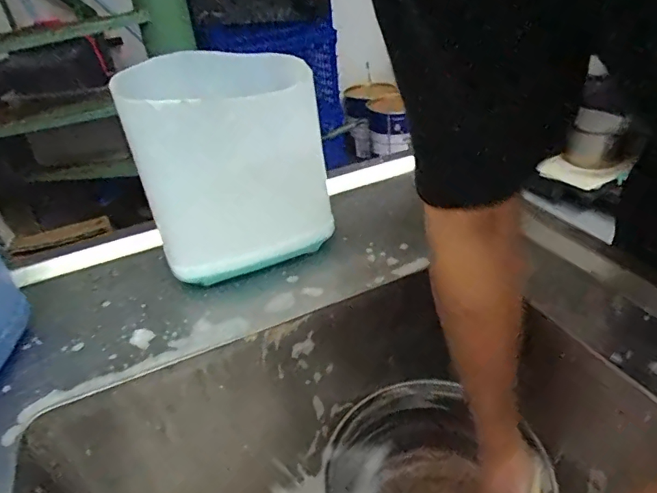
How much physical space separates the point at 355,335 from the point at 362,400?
0.348 feet

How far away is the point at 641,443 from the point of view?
1.536ft

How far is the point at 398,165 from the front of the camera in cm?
74.6

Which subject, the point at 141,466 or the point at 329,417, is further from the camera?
the point at 329,417

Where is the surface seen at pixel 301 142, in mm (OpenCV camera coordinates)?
(-28, -108, 512)

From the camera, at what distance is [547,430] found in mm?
516

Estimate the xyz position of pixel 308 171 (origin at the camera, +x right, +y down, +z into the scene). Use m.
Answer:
(-0.022, -0.080, 0.526)

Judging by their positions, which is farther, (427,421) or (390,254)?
(427,421)

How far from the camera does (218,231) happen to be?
19.52 inches

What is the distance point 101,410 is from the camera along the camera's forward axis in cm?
45.8

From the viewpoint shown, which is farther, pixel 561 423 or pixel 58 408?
pixel 561 423

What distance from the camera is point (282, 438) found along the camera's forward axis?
0.580 metres

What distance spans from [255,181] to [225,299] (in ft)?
0.435

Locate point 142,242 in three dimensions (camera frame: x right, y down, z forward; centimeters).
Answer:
(-24.2, -0.5, 64.2)

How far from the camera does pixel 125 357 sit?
47.1 centimetres

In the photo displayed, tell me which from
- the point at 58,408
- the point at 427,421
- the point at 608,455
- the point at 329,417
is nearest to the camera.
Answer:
the point at 58,408

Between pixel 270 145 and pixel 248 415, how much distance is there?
0.293 m

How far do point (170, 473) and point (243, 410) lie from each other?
0.104 metres

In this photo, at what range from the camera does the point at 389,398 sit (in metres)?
0.613

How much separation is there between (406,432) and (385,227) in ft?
0.925

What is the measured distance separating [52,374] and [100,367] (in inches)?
1.76

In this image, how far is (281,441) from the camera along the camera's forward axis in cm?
58.2

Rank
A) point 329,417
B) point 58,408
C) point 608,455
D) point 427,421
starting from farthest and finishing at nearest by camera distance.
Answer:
point 427,421 → point 329,417 → point 608,455 → point 58,408
